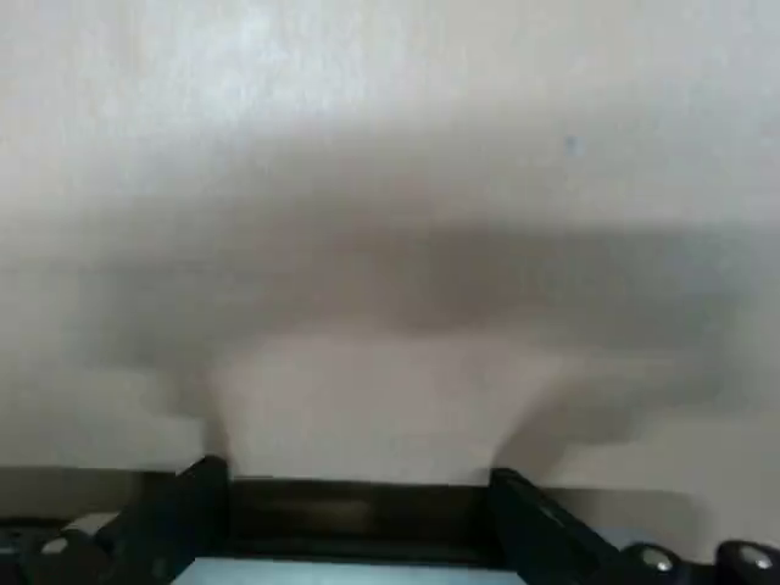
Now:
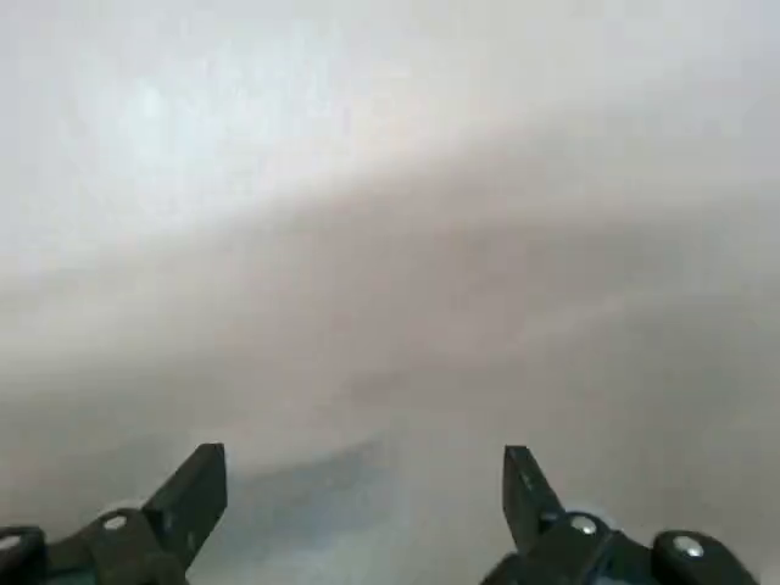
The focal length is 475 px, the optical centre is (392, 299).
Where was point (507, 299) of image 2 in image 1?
[706, 493]
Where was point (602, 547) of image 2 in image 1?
on the gripper
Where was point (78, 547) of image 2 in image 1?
on the gripper
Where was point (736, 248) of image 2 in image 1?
out of view
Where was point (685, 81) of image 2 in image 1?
out of view
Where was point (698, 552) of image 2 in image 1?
on the gripper
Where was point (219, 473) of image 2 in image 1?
on the gripper
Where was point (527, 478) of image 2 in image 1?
on the gripper
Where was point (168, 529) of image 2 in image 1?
on the gripper
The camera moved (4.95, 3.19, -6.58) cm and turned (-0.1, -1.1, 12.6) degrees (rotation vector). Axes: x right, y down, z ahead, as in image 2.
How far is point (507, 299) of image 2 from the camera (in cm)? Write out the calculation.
Same point in image 1: (706, 493)
Lens distortion: small
Without the rotation = (706, 493) rotated by (0.1, 1.1, -12.6) degrees = (754, 420)
Shift in x = 754 - 507 = 247 px
Pixels from centre = 754 - 392 = 362 px
Depth = (focal length · move right - pixels from centre · move ahead) / shift = (475 · 4.95 - 362 · (-6.58)) / 247 = (2351.25 - (-2381.96)) / 247 = 4733.21 / 247 = 19.2 cm
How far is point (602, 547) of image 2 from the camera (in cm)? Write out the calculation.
Same point in image 1: it moves with the camera, so can't triangulate
Estimated depth ≈ 8.9 cm
